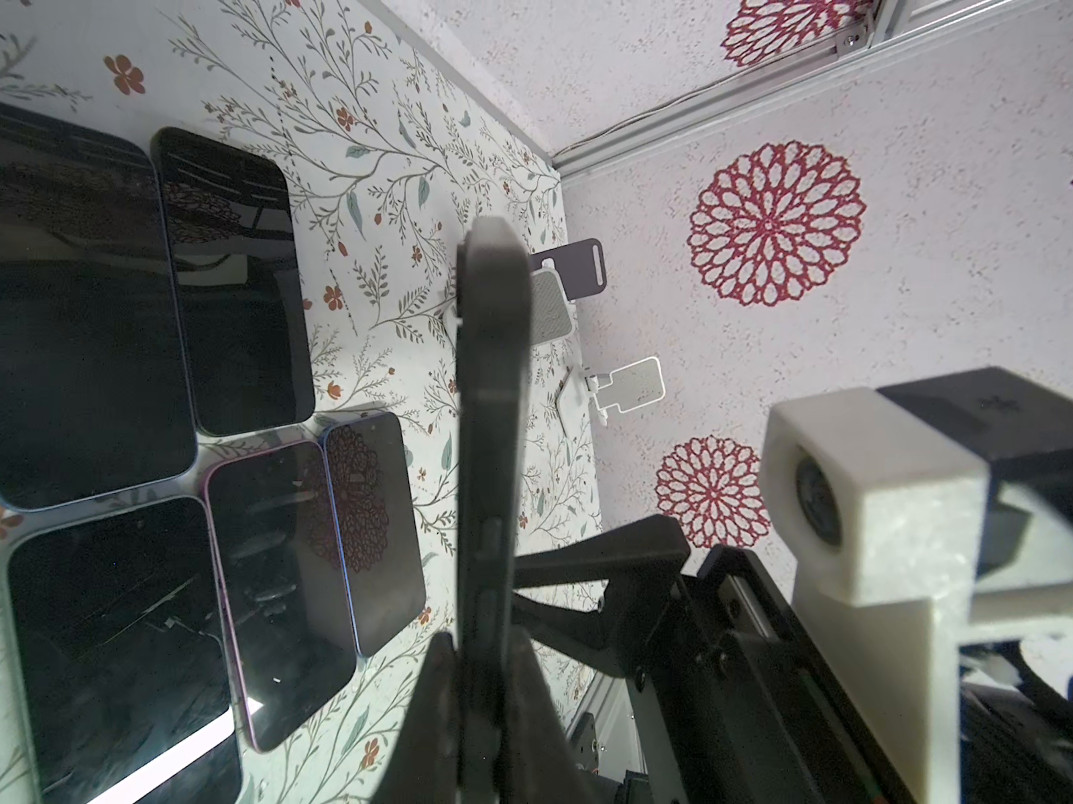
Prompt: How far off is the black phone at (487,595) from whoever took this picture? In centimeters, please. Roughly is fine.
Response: The range from the camera to the black phone at (487,595) is 7 cm.

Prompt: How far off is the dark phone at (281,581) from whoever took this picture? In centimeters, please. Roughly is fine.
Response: The range from the camera to the dark phone at (281,581) is 25 cm.

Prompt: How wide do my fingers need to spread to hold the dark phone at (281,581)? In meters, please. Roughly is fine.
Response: The dark phone at (281,581) measures 0.07 m across.

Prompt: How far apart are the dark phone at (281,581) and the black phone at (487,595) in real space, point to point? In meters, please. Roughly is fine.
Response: Measured point to point, the dark phone at (281,581) and the black phone at (487,595) are 0.22 m apart.

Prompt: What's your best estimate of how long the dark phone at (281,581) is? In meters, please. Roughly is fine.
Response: Physically, the dark phone at (281,581) is about 0.15 m in length.

